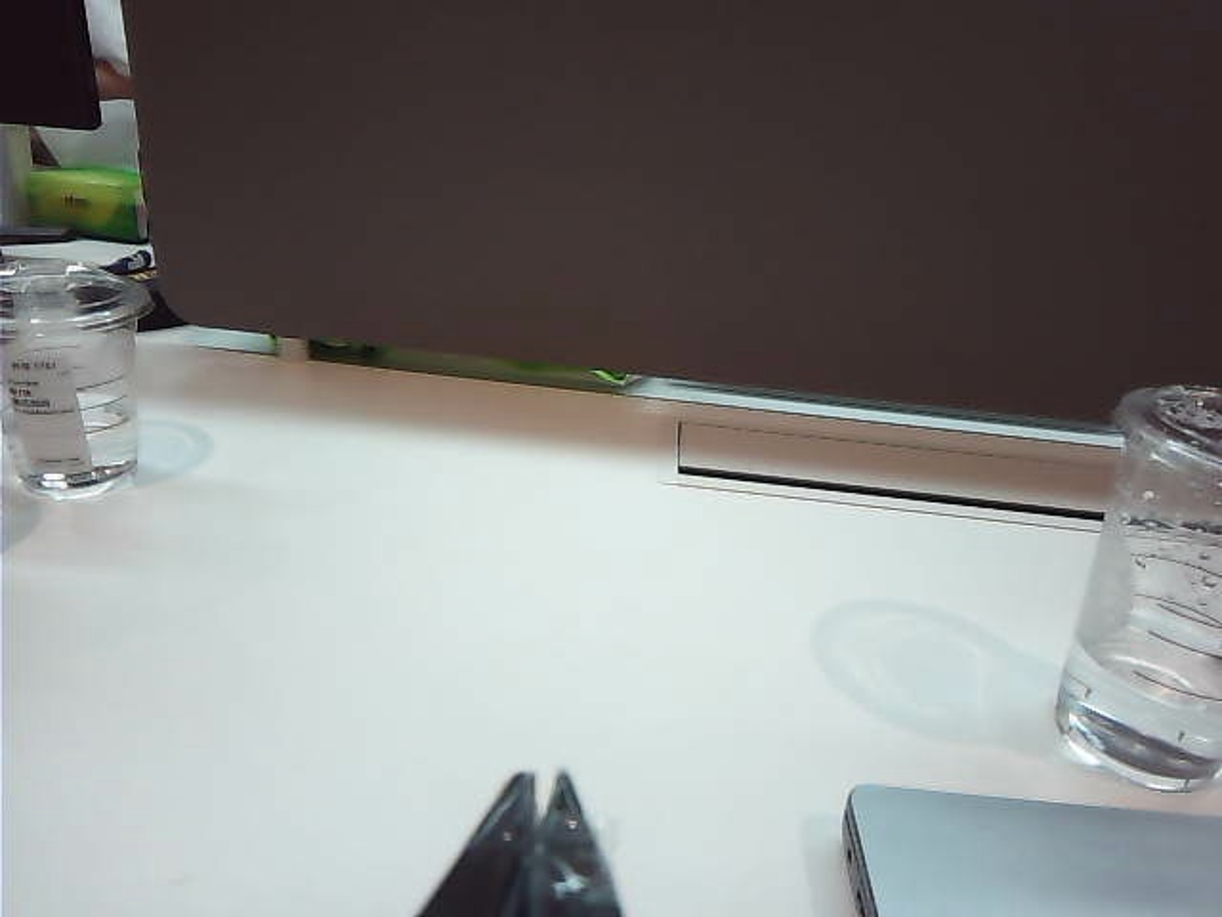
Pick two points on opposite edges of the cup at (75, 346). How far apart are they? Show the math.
Physical size ≈ 12.5 cm
Endpoints: (75, 264), (75, 495)
Size in the image = 495 - 264 = 231 px
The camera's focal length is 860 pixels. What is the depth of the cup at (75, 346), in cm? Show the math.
Depth = focal length · physical size / size in the image = 860 · 12.5 / 231 = 46.5 cm
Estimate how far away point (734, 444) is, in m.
0.629
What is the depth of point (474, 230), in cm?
64.8
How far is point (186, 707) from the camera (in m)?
0.341
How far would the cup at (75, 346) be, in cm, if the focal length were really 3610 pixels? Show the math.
Depth = focal length · physical size / size in the image = 3610 · 12.5 / 231 = 195.3 cm
